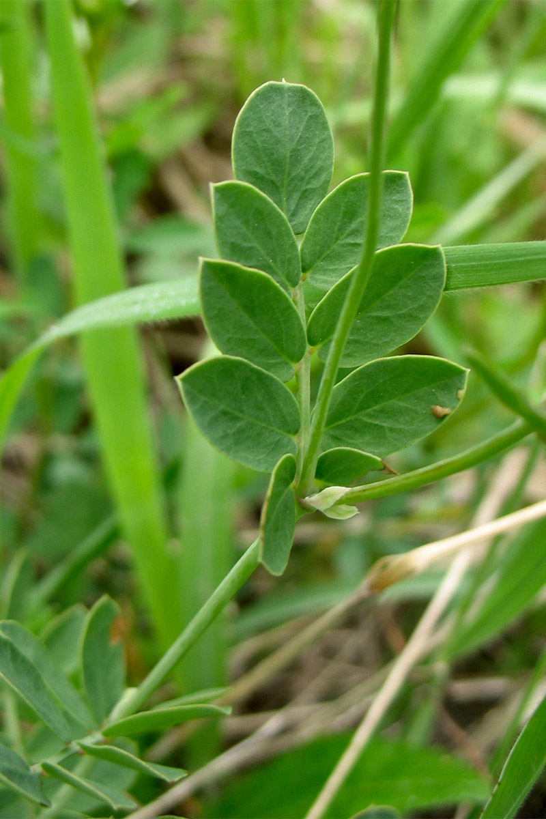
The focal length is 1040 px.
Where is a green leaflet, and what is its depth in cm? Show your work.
Position in the image: (284, 149)
Opposite edges: (269, 82), (302, 231)
Span in pixels = sqrt((302 - 269)^2 + (231 - 82)^2) = 153 px
Actual span: about 1.3 cm
Depth = focal length * actual span / span in pixels = 1040 * 1.3 / 153 = 8.8 cm
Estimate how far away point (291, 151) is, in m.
0.086
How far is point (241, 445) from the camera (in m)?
0.083
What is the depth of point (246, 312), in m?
0.082
